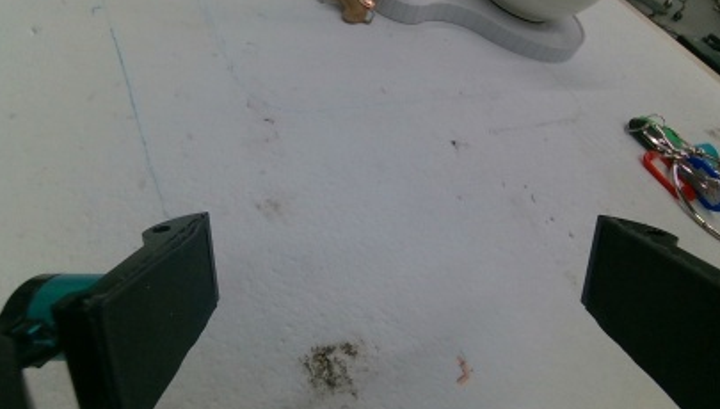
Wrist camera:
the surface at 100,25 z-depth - 20.9 cm
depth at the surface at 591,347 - 18.8 cm
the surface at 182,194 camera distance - 16.6 cm
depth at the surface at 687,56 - 51.8 cm
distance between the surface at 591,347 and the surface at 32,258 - 24.1 cm
